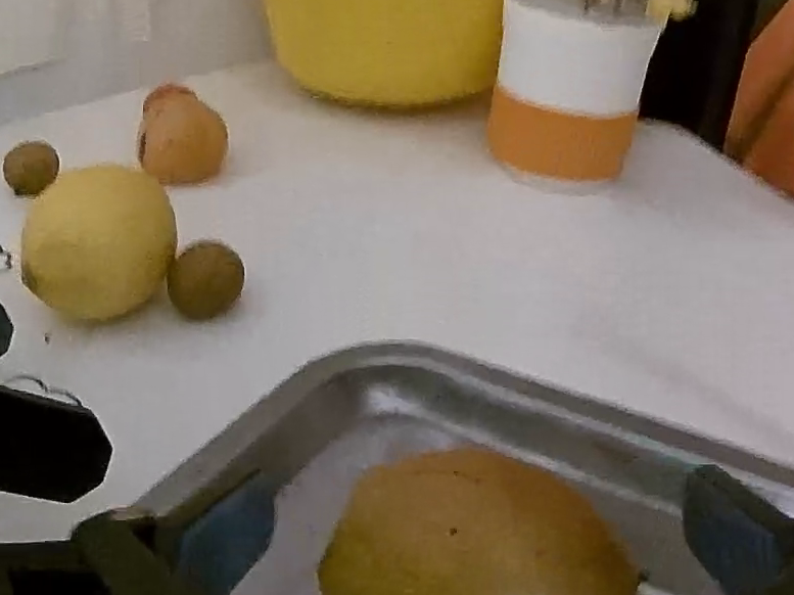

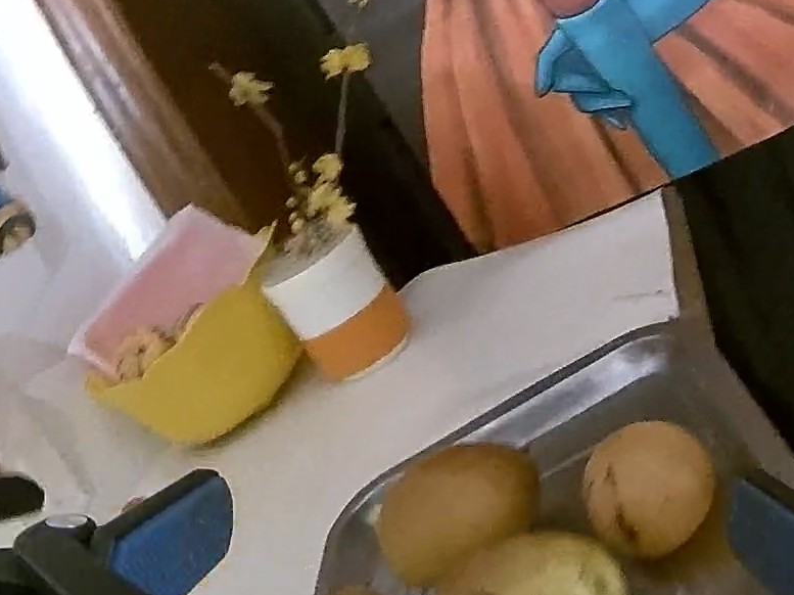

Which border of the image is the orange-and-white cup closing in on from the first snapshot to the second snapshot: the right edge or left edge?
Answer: Left edge.
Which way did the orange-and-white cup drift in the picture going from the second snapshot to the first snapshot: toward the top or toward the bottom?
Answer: Toward the top.
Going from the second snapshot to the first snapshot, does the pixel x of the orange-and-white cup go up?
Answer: Yes.
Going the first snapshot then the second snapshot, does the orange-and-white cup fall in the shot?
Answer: Yes.
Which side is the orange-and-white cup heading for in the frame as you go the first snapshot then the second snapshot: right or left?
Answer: Left.
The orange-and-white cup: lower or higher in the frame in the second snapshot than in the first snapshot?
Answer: Lower.
